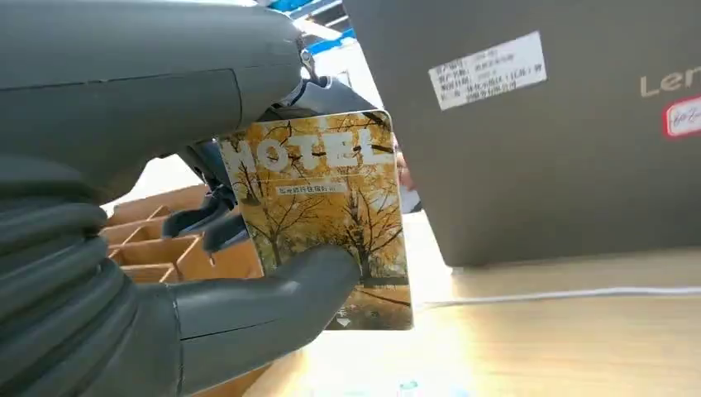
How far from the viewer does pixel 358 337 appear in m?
0.254

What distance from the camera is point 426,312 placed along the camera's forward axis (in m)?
0.261

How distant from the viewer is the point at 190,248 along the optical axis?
0.688ft

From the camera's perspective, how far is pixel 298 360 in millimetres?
249

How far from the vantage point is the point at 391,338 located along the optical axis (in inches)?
9.58

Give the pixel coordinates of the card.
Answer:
(323, 217)

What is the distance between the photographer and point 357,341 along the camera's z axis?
25.1 cm
